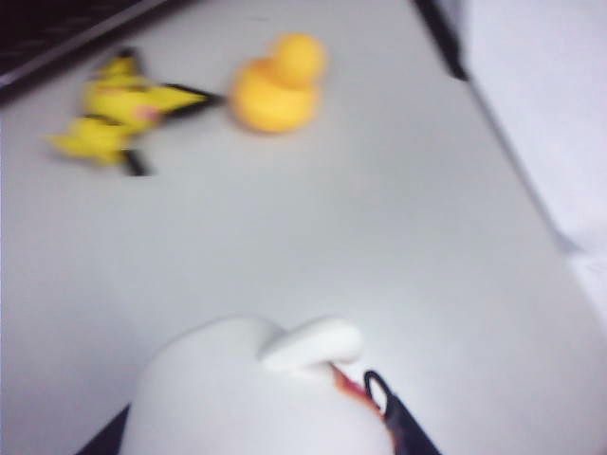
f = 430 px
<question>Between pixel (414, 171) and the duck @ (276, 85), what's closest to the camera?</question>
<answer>Looks like the duck @ (276, 85).</answer>
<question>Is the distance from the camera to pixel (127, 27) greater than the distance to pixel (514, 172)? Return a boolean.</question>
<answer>False</answer>
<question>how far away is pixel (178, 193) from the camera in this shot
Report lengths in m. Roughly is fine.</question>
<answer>0.22 m or so.</answer>
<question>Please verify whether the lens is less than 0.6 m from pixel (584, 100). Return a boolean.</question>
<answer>True</answer>
